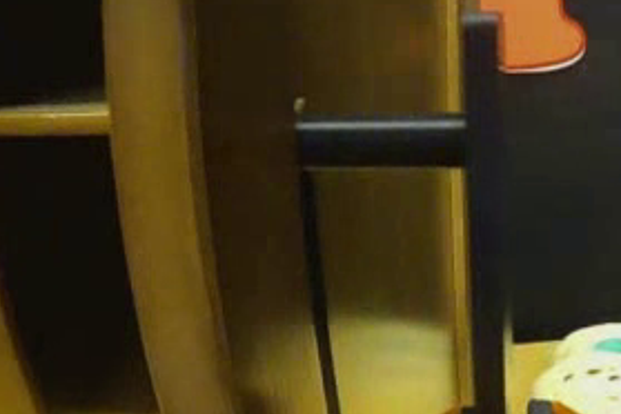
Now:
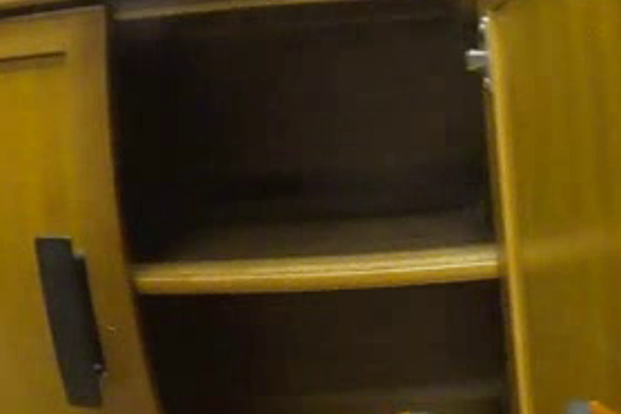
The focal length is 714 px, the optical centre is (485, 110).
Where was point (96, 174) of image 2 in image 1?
out of view
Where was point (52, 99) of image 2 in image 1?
out of view
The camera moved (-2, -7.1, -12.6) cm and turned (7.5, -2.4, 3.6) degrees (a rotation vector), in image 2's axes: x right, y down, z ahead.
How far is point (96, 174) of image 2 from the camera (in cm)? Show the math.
Same point in image 1: out of view, so can't triangulate
Depth by eye: about 46.9 cm
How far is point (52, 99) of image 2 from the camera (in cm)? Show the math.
Same point in image 1: out of view, so can't triangulate
Depth by eye: about 46.5 cm
